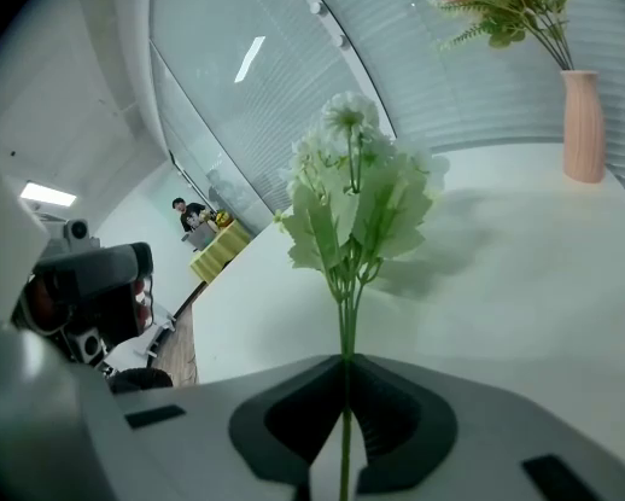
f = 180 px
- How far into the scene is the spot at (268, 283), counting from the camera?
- Approx. 1.0ft
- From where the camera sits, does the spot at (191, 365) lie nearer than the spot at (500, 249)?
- No
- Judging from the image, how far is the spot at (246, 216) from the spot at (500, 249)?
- Approx. 6.8ft
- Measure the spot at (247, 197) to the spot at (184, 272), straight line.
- Approx. 8.8ft
